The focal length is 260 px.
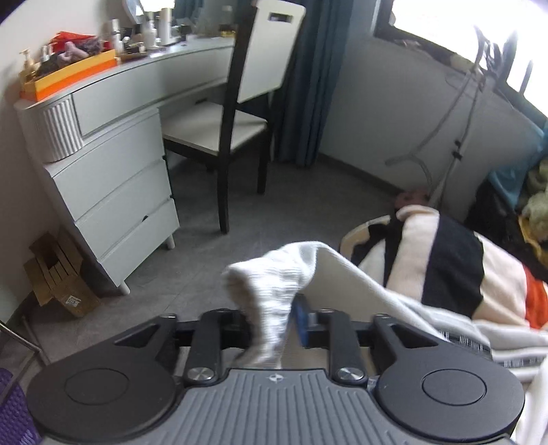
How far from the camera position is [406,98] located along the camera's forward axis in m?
1.05

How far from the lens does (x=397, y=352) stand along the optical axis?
67 millimetres

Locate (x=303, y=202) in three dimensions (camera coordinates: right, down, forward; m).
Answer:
(0.137, -0.192, 1.336)

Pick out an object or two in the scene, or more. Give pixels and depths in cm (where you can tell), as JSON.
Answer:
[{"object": "ribbed hem", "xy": [274, 291]}, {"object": "cardboard box", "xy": [58, 274], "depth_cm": 66.5}, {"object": "dark chair", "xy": [233, 120], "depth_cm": 74.6}, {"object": "white dresser", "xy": [113, 192], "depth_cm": 62.3}]

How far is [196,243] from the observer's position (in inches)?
42.99

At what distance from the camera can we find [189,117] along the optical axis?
39.47 inches

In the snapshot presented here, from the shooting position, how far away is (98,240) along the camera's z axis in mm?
641

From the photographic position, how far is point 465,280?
0.836 feet

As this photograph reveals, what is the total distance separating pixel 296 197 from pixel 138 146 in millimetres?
887

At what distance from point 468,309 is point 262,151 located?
111.7 cm

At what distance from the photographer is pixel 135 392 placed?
48 millimetres

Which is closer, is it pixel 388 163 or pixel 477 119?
pixel 477 119

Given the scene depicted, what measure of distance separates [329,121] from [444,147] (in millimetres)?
672

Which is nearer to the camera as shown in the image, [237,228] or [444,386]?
[444,386]

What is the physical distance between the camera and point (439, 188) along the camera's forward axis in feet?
3.43

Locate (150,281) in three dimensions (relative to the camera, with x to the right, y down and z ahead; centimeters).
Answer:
(-51.6, 17.5, 94.2)

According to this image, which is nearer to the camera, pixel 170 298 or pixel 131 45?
pixel 131 45

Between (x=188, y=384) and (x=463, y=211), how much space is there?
1602 millimetres
